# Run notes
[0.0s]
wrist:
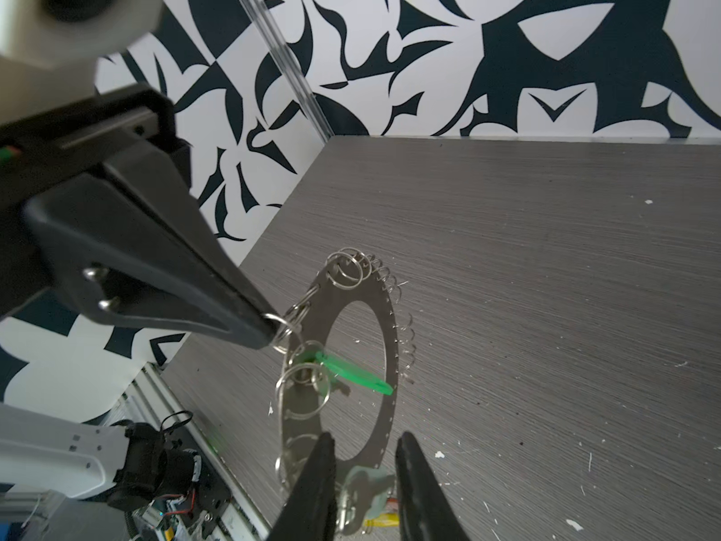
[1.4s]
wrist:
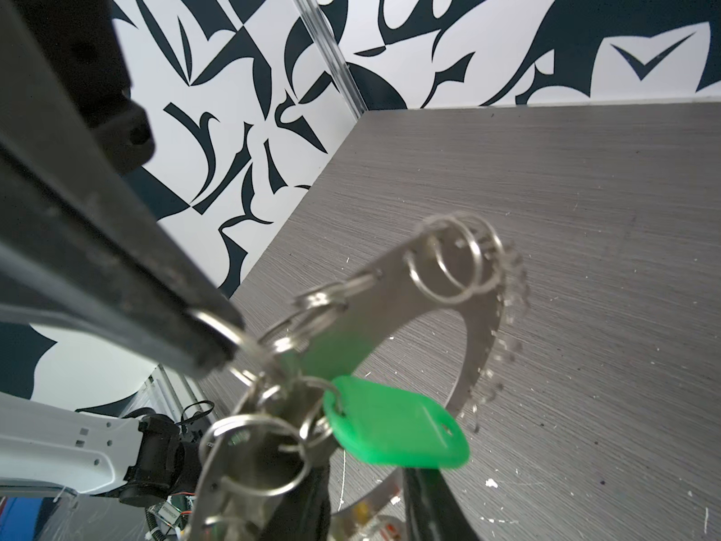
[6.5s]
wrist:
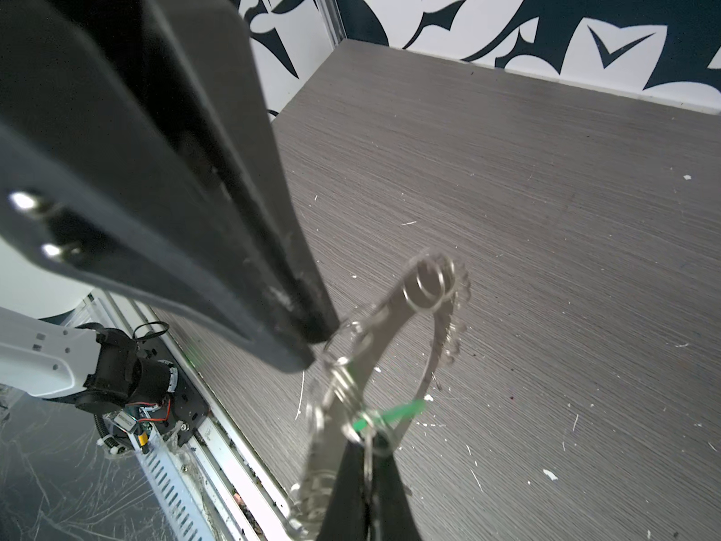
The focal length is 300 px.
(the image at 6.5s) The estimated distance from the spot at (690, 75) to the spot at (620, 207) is 21.8 centimetres.
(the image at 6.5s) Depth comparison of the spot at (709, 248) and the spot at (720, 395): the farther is the spot at (709, 248).
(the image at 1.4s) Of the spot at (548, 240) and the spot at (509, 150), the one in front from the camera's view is the spot at (548, 240).
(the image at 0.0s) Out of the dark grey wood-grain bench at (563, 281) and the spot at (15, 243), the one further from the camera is the dark grey wood-grain bench at (563, 281).
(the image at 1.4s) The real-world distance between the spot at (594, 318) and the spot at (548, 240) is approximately 11.0 centimetres.
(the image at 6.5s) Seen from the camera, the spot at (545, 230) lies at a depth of 40.6 centimetres.
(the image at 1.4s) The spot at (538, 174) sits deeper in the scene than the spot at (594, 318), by 12.6 centimetres.
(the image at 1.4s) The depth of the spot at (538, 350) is 33.3 centimetres.
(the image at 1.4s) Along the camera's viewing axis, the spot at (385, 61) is 68.2 centimetres out.
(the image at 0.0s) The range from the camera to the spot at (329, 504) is 7.4 centimetres.
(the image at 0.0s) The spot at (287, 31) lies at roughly 71.7 centimetres from the camera.
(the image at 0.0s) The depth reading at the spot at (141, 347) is 69.5 centimetres.
